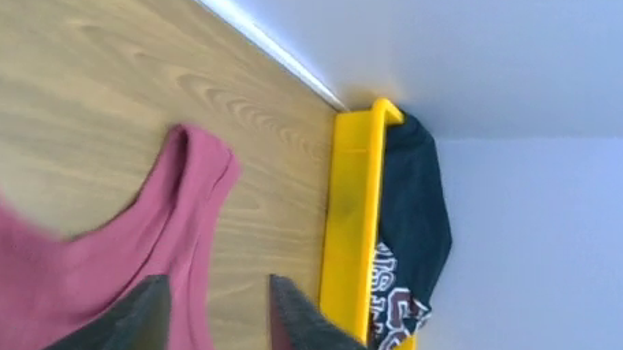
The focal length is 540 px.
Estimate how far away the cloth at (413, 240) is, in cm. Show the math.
Physical span ≈ 28.4 cm
Endpoints: (403, 340), (425, 129)
Apparent span = √((425 − 403)² + (340 − 129)²) = 212 px
Distance from the camera = focal length × physical span ÷ apparent span = 540 × 28.4 ÷ 212 = 72.3 cm
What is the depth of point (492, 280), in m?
0.757
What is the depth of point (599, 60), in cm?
46.8
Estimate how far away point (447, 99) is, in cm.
62.2
